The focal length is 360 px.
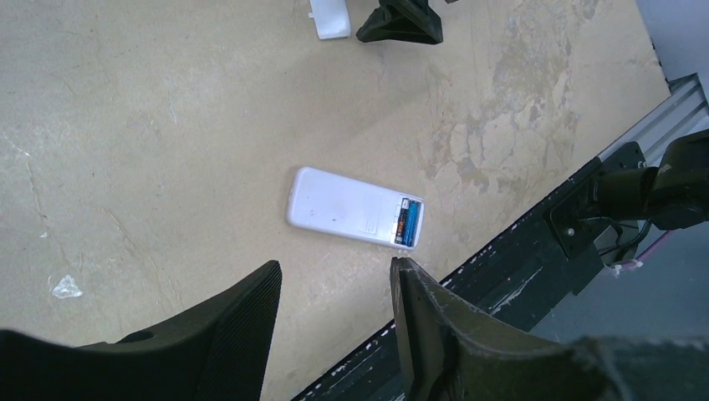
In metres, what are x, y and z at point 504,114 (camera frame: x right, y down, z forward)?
(0.171, -0.106, 0.423)

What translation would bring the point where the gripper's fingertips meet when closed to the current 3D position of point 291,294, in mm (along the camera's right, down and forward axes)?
(-54, 57, 173)

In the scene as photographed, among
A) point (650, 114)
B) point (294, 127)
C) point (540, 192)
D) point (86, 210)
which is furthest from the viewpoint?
point (650, 114)

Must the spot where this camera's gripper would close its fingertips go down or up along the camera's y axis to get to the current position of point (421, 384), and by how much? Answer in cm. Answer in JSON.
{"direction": "down", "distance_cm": 2.8}

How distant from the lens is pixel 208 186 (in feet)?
0.984

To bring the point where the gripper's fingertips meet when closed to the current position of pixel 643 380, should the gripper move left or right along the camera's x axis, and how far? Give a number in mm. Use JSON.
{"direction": "right", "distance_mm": 33}

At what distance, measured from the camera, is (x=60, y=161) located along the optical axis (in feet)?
0.863

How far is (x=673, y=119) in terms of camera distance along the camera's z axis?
0.541m

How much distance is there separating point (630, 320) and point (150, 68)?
629 millimetres

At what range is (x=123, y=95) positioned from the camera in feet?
0.918

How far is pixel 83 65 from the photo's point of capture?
271 millimetres

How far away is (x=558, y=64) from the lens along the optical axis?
460 mm

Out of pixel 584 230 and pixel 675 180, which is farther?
pixel 584 230

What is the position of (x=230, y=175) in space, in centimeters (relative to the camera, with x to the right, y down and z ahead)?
(-11.1, -2.4, 30.7)

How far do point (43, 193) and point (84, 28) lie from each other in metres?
0.129

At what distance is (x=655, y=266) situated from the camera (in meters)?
0.506

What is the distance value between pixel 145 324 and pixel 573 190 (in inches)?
18.92

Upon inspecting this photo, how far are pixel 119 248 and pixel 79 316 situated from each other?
5.5 cm

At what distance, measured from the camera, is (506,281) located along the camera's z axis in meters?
0.407

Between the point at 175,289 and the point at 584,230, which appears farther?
the point at 584,230

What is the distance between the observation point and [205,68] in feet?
0.995

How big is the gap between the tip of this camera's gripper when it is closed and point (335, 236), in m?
0.181

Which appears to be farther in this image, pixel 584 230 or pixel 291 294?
pixel 584 230

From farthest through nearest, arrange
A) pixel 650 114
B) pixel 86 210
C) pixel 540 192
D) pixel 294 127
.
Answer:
pixel 650 114 > pixel 540 192 > pixel 294 127 > pixel 86 210

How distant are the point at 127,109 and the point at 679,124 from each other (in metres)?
0.725

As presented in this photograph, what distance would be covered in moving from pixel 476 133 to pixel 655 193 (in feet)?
0.626

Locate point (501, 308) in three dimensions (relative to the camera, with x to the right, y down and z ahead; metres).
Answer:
(0.158, 0.118, 0.400)
